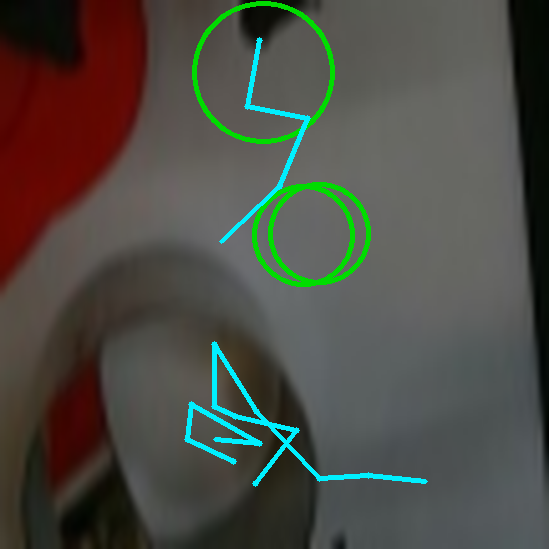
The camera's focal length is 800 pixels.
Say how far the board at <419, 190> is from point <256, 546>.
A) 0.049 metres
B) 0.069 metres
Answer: B
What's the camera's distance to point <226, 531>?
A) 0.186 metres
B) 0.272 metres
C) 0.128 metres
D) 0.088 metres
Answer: A
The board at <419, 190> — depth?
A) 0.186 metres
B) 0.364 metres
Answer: A
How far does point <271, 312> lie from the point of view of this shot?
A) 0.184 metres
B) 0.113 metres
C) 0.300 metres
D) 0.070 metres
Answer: A
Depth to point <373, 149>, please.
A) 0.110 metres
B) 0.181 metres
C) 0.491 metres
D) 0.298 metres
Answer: B
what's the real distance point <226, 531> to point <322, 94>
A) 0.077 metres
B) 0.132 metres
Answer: A
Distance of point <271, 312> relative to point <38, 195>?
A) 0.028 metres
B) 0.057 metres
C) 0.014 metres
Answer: B
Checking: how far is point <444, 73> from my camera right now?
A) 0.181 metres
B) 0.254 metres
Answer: A
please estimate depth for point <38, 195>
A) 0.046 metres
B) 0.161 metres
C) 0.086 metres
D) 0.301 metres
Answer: B
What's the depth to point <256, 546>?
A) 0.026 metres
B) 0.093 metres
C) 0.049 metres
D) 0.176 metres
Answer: D
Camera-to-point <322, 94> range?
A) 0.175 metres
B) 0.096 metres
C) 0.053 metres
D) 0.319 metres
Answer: A
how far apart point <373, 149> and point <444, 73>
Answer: 0.020 metres
